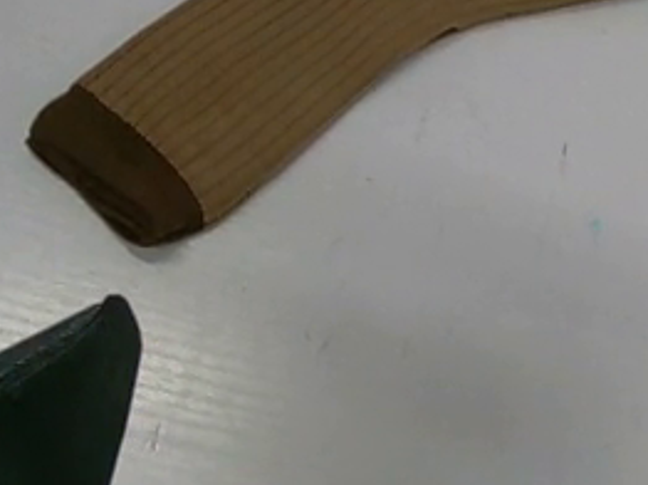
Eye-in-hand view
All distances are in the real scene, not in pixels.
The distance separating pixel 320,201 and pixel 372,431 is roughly 9.3 cm.
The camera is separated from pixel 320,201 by 39.3 cm.
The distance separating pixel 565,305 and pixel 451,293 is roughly 4.9 cm.
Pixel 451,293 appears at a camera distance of 39.0 cm.
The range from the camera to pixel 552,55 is 42.9 cm.
